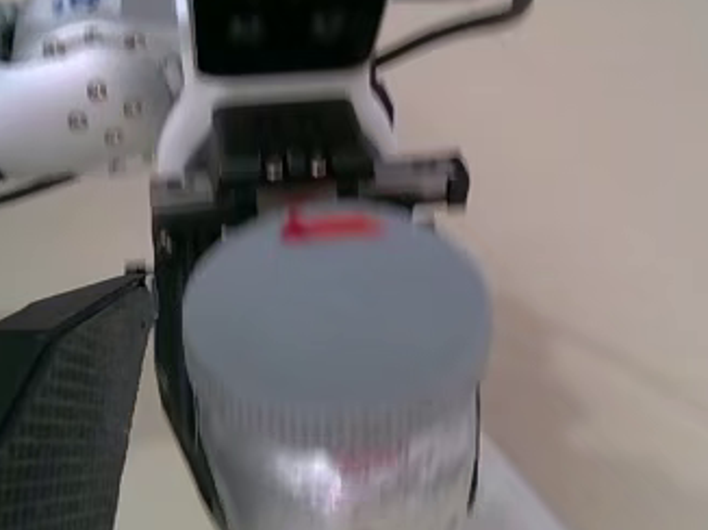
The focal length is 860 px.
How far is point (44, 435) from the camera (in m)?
0.071
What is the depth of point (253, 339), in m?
0.123
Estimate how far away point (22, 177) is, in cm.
27.9
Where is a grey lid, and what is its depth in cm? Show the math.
Pixel: (333, 342)
Opposite edges: (183, 325), (489, 325)
Span in the image = 489 - 183 = 306 px
Physical span: about 4.5 cm
Depth = focal length * physical span / span in the image = 860 * 4.5 / 306 = 12.6 cm
